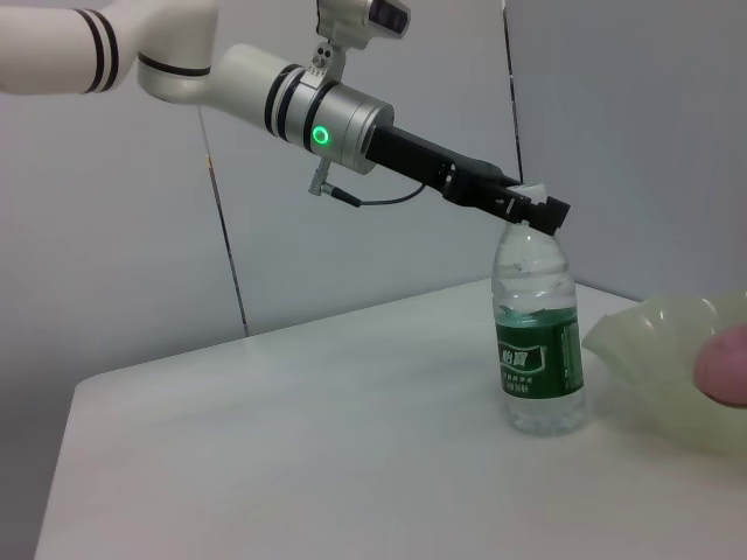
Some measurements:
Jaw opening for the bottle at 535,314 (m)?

0.054 meters

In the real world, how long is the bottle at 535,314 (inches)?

5.9 inches

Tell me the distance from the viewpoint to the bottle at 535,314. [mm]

479 millimeters

